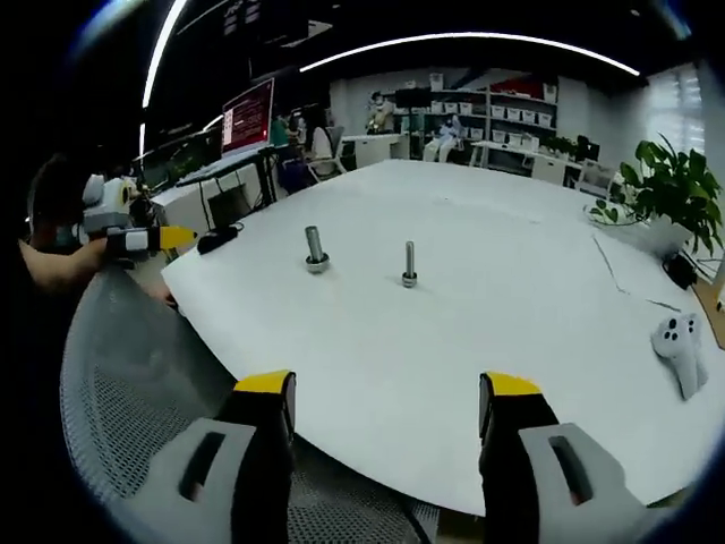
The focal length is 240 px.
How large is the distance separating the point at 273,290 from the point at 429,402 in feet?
0.839

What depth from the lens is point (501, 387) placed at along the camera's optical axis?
0.085 meters

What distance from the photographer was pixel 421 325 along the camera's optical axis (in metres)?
0.251

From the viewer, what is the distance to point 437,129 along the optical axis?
15.788 ft

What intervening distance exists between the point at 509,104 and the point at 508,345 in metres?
5.874

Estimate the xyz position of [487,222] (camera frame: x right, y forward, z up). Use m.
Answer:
(0.231, 0.456, 0.100)

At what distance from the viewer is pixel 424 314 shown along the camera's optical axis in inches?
10.42

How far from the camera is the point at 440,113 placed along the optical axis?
4.713 m

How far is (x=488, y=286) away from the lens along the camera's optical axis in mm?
293

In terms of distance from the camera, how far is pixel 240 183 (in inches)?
75.38

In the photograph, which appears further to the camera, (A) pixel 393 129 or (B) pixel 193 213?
(A) pixel 393 129

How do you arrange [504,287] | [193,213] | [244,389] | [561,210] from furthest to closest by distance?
[193,213]
[561,210]
[504,287]
[244,389]

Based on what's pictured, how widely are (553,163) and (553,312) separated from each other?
2.897 meters

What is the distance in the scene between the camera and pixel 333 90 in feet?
17.196

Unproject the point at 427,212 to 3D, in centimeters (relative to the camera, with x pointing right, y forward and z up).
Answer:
(11.3, 51.4, 13.0)

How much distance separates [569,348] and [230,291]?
0.467 m
